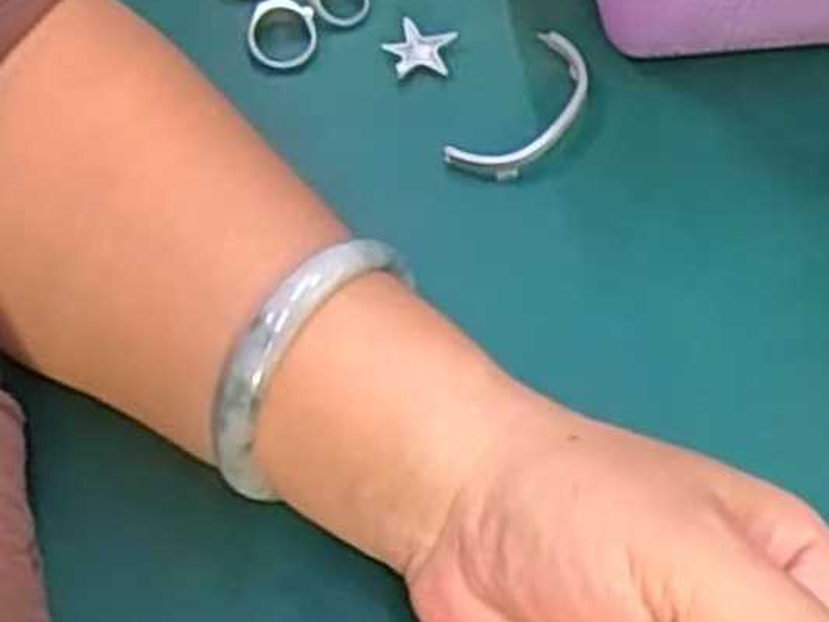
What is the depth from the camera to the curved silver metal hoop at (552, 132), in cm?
38.9
